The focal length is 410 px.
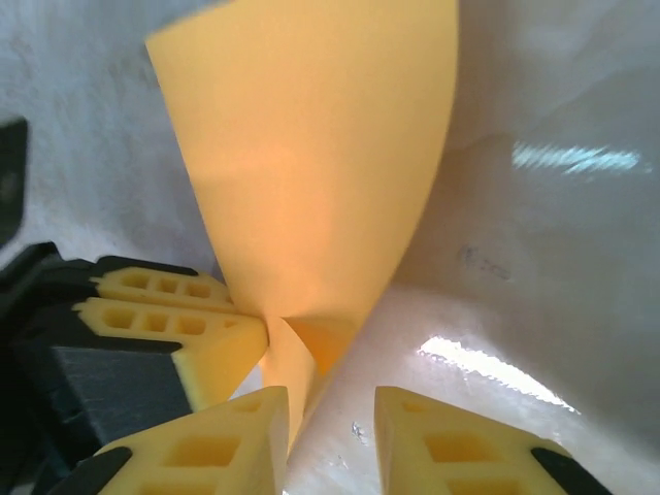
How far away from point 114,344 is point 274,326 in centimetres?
5.4

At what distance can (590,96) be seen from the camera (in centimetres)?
8.0

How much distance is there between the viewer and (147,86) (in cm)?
18.9

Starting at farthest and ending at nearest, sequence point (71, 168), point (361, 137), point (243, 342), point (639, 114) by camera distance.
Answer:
1. point (71, 168)
2. point (243, 342)
3. point (361, 137)
4. point (639, 114)

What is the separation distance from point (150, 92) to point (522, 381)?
0.630 ft

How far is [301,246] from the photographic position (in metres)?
0.133

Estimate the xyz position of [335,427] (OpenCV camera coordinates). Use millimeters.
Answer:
(2, 64, 148)

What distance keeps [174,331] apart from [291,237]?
50mm

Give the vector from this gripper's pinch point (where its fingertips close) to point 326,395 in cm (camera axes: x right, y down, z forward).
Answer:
(-0.2, 1.7, 5.6)

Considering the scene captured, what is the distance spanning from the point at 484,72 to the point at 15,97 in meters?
0.382

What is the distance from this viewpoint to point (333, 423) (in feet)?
0.487

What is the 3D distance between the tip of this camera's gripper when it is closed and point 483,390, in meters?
0.042

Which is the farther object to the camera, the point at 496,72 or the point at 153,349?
the point at 153,349

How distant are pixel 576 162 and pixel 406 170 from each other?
0.128 ft

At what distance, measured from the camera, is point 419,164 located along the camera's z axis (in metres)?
0.105

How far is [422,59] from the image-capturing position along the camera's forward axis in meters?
0.099

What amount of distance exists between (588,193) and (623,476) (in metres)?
0.063

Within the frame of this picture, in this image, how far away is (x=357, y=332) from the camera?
13.3 cm

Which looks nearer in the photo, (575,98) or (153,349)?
(575,98)

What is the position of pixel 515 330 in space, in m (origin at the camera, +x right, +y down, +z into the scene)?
(0.045, 0.019, 0.099)

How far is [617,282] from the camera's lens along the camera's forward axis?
0.273ft

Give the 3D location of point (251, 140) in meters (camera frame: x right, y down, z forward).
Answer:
(-0.025, -0.036, 0.130)

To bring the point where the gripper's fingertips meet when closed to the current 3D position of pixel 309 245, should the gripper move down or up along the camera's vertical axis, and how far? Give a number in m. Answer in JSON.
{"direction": "up", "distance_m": 0.037}

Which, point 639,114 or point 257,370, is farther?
point 257,370

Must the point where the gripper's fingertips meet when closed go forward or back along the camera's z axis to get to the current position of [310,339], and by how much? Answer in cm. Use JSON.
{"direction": "forward", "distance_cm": 4.9}

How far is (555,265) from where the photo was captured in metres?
0.090

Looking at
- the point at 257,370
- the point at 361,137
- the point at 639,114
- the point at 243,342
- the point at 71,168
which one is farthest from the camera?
the point at 71,168
